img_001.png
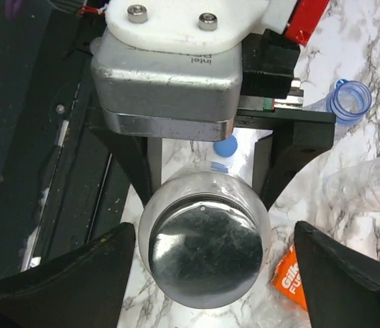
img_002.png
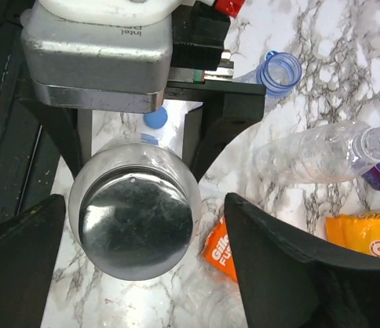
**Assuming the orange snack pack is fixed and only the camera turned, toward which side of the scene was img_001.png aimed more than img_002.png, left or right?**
left

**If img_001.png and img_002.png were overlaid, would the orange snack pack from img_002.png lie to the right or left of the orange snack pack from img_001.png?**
left

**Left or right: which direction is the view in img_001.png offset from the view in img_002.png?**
left

